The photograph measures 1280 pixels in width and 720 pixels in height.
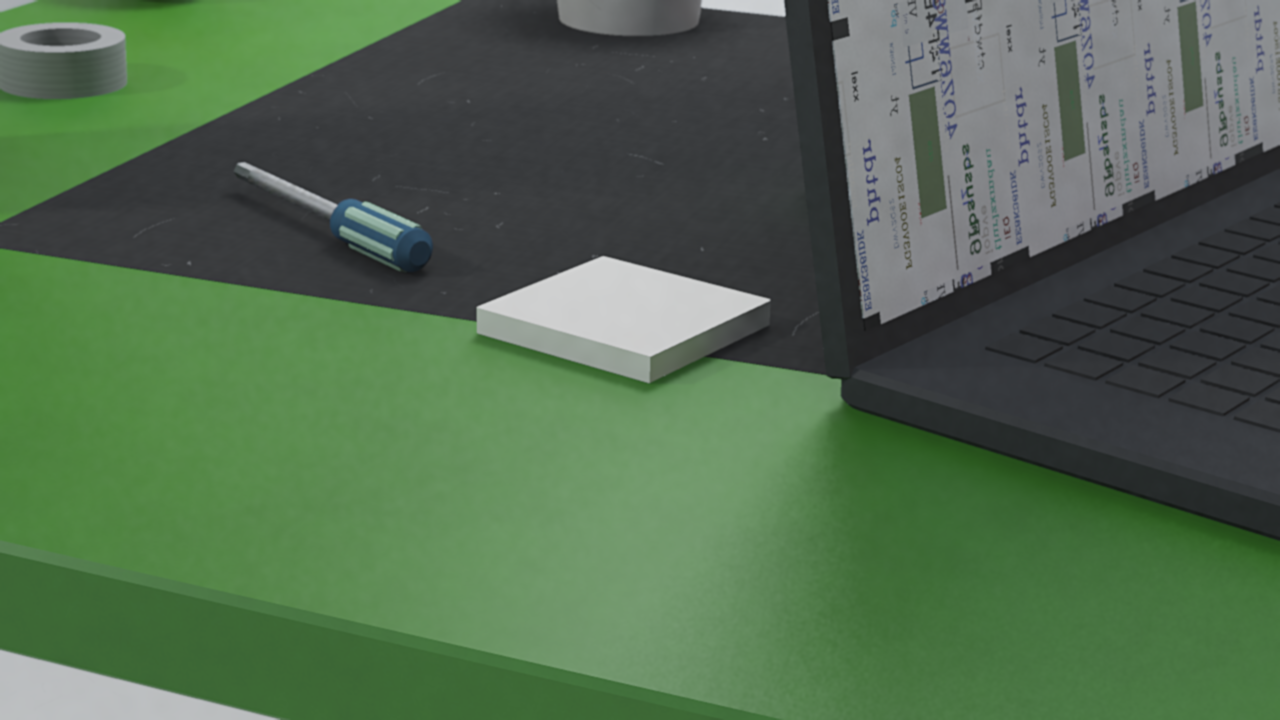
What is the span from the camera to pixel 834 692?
50.8 cm

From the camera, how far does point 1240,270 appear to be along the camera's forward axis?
744 millimetres

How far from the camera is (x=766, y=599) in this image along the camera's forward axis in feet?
1.799

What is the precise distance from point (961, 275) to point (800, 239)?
0.114 metres

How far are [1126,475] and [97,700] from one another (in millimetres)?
1300

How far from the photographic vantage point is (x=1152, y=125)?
78.2 cm

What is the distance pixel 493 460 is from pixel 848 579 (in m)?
0.108

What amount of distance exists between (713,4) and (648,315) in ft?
2.530

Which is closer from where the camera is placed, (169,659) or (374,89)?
(169,659)

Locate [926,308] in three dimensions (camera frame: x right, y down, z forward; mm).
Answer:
(82, -15, 683)

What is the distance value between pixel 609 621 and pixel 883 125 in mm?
191

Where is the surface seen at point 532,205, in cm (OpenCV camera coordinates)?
(-3.7, -5.4, 82.8)

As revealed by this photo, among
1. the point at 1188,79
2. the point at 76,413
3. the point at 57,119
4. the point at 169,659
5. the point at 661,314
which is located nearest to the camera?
the point at 169,659

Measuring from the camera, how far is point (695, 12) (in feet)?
3.571

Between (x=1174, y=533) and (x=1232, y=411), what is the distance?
60 millimetres

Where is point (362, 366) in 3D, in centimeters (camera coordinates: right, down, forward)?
(-7.9, 0.2, 67.9)

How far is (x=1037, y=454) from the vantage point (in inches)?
24.53

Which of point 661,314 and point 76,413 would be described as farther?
point 661,314

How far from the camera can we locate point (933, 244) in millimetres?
684

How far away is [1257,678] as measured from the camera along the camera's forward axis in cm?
52.0

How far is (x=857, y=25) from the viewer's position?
64.9 centimetres

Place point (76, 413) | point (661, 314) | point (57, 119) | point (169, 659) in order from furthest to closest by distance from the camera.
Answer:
1. point (57, 119)
2. point (661, 314)
3. point (76, 413)
4. point (169, 659)

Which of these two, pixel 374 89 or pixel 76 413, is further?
pixel 374 89
